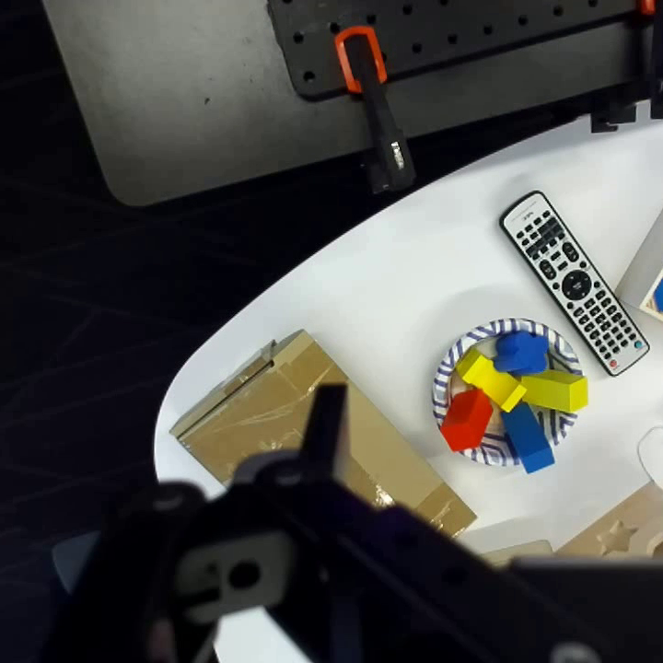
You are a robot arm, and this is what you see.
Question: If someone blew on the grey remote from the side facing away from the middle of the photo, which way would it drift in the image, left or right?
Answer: left

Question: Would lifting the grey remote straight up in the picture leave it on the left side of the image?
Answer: no

